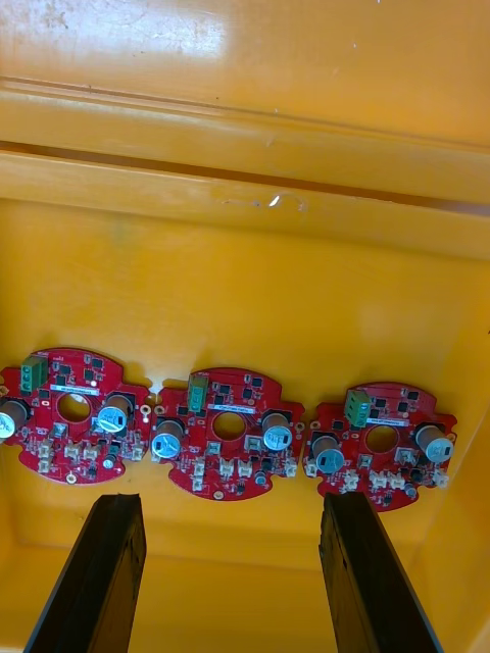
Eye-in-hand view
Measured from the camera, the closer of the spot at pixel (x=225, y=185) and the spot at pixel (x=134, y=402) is the spot at pixel (x=225, y=185).
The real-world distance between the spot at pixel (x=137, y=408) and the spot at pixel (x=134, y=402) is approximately 0.4 cm.
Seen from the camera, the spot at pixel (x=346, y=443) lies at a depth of 24.2 cm.
